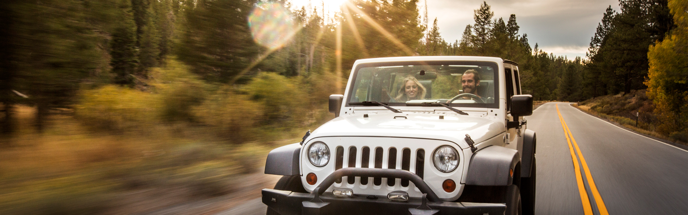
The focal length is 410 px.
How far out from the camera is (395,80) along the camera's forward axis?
422 cm

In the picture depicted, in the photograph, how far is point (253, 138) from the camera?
32.9ft

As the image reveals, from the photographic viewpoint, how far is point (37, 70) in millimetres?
6059

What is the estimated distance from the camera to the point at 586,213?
5.02 metres

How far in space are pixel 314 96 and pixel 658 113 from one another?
21311mm

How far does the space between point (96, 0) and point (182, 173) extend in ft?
12.2

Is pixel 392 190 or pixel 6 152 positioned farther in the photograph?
pixel 6 152

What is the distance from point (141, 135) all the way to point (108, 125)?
2.59ft

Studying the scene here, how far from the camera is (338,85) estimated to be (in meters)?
17.9

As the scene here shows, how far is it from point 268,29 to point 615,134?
16.1 m

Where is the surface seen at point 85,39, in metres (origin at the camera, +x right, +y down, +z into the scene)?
(-4.23, -1.11, 6.70)

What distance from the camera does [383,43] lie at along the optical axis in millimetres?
20281

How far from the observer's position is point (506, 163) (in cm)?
256

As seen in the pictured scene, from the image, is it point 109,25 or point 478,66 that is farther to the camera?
point 109,25

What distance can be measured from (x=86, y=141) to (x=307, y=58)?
2120 inches

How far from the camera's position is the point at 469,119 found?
3.39m

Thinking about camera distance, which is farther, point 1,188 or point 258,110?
point 258,110

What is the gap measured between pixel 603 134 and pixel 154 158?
18822mm

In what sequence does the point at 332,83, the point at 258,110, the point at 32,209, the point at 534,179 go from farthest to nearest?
1. the point at 332,83
2. the point at 258,110
3. the point at 534,179
4. the point at 32,209

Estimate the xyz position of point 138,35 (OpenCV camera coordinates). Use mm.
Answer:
(-19853, -6929, 39375)

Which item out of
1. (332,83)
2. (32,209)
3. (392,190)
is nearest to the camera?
(392,190)

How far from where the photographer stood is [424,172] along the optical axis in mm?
2627

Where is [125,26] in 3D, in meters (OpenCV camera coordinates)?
(-5.48, -2.02, 10.22)
